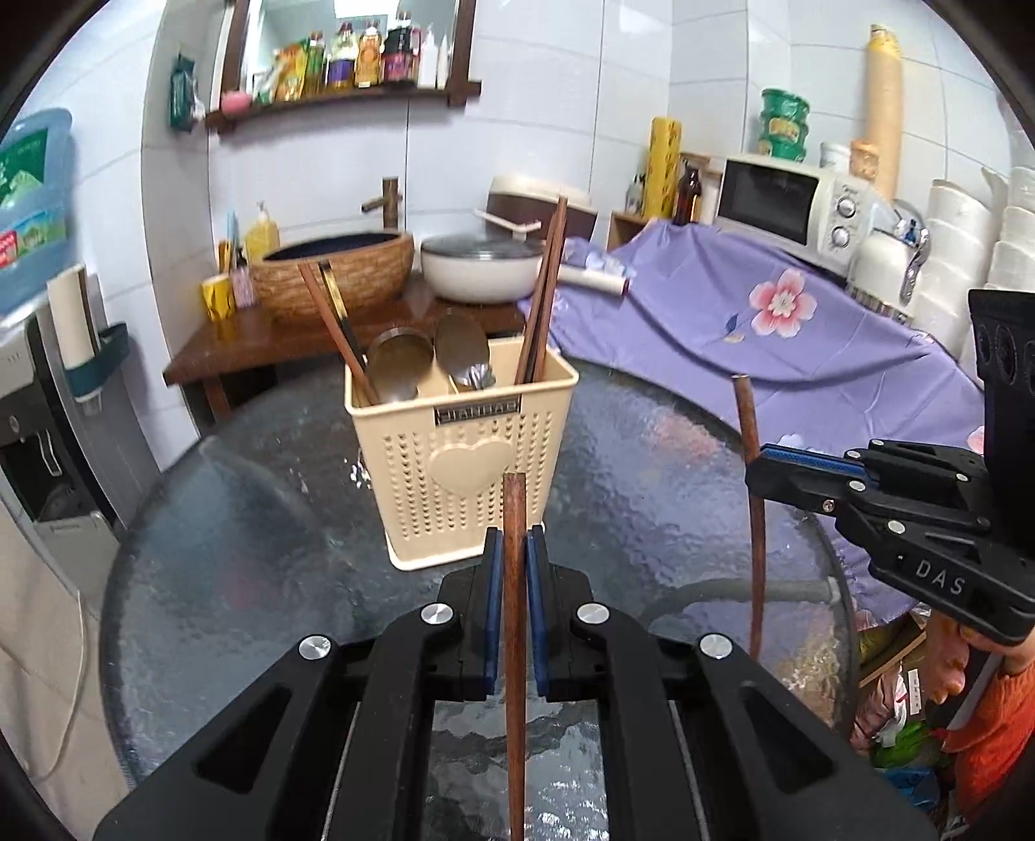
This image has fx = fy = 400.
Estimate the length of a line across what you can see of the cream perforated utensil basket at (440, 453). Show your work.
Real size ~ 13.1 cm
Edges: (367, 470), (557, 453)
Size in pixels = sqrt((557 - 367)**2 + (470 - 453)**2) = 191 px
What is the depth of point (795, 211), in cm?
66.0
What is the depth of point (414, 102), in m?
0.795
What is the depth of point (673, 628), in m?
0.269
